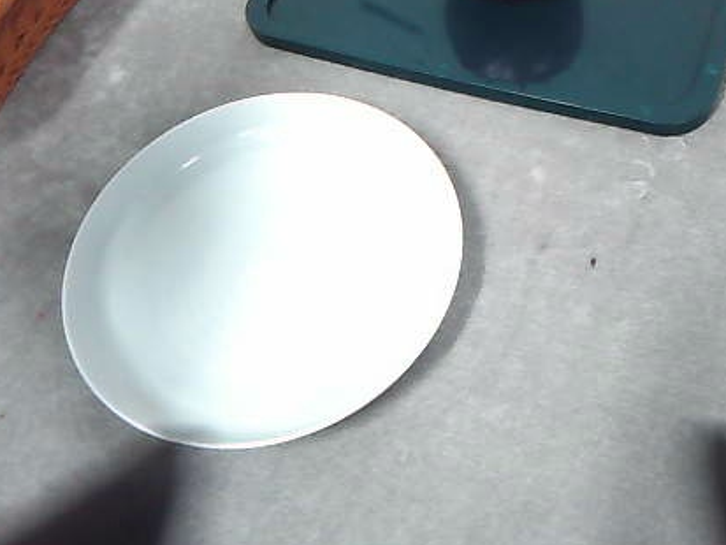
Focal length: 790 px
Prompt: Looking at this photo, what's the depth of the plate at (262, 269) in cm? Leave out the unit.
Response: 38.2

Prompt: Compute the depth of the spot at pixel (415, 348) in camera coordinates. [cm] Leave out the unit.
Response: 33.2

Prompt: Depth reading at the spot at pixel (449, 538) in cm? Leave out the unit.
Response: 30.9

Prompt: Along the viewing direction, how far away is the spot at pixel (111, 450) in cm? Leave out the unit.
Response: 35.7

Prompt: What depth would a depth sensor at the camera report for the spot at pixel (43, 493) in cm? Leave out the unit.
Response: 35.4

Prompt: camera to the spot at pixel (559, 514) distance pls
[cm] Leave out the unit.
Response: 30.4

